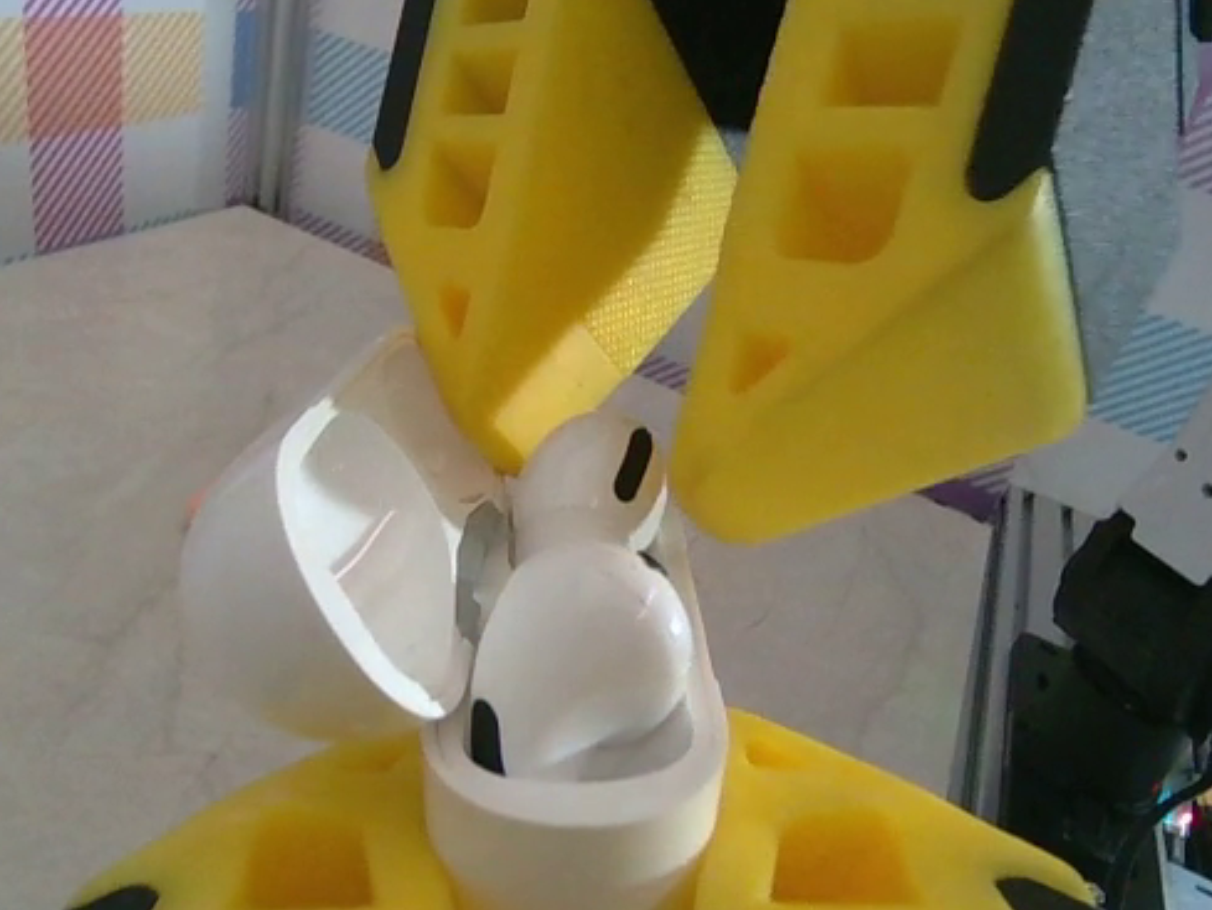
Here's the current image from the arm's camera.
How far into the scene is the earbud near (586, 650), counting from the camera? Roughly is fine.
about 0.06 meters
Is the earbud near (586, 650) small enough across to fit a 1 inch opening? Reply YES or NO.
YES
